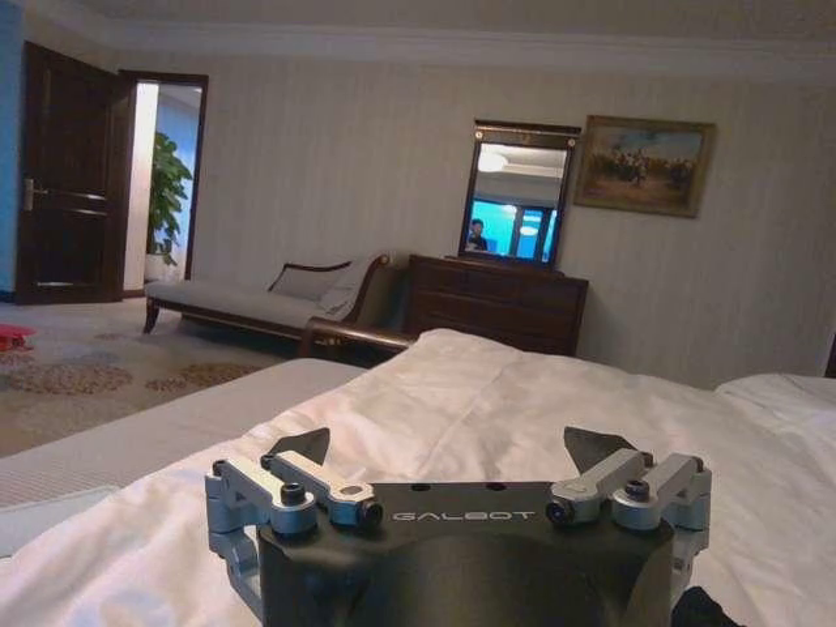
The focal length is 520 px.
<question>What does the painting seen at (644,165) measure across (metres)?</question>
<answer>0.785 metres</answer>
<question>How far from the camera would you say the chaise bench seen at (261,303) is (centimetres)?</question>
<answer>345.9 centimetres</answer>
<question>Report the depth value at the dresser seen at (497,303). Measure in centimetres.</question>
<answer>321.0 centimetres</answer>
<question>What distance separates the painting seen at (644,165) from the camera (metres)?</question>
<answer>3.340 metres</answer>
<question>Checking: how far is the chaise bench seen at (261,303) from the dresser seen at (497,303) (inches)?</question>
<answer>61.4 inches</answer>
